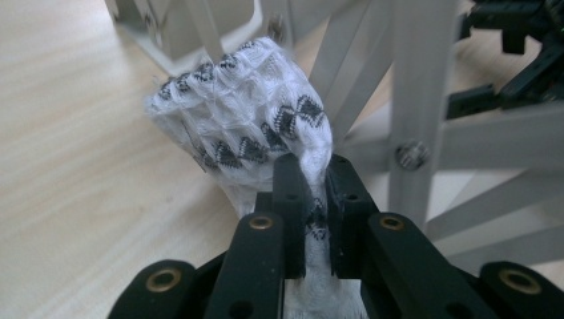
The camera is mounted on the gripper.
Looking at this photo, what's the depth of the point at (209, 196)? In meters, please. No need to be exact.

0.17m

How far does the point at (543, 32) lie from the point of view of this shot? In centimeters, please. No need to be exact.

22cm

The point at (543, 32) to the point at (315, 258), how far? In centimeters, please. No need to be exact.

27cm

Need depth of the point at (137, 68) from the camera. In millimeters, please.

208mm

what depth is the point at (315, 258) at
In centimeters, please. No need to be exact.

8cm

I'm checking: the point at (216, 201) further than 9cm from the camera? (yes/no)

yes

